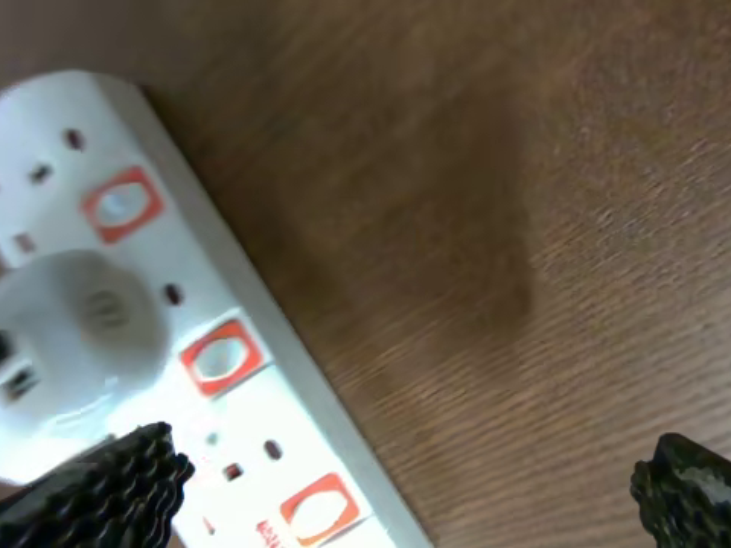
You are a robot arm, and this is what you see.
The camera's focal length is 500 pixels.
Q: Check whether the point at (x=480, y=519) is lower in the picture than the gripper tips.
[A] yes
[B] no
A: [A]
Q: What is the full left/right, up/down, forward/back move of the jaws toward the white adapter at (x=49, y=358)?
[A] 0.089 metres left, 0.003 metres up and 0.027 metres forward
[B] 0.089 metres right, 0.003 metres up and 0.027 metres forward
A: [A]
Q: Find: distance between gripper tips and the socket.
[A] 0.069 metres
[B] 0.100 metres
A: [A]
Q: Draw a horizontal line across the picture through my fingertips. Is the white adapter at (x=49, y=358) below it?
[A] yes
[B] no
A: [B]
